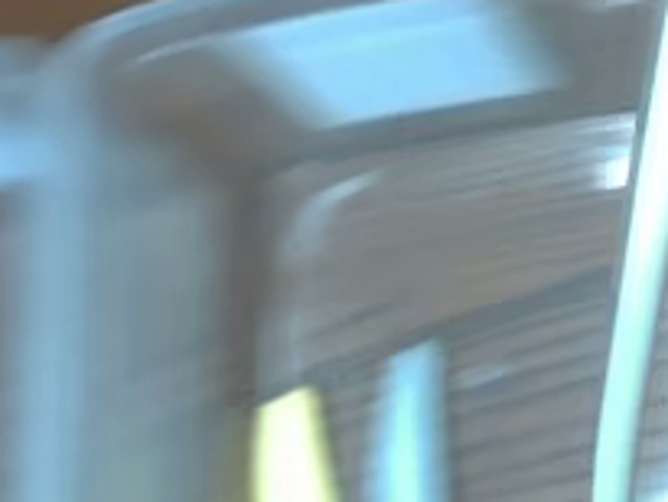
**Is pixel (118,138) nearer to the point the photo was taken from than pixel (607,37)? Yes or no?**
No

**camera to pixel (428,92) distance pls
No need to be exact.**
Looks like 0.36 m.

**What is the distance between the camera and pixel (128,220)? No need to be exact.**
The camera is 0.35 m from pixel (128,220).

